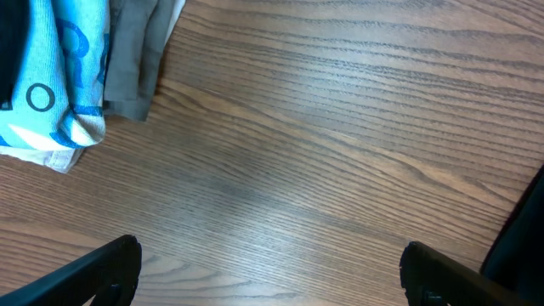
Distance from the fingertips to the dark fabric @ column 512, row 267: 29.3 cm.
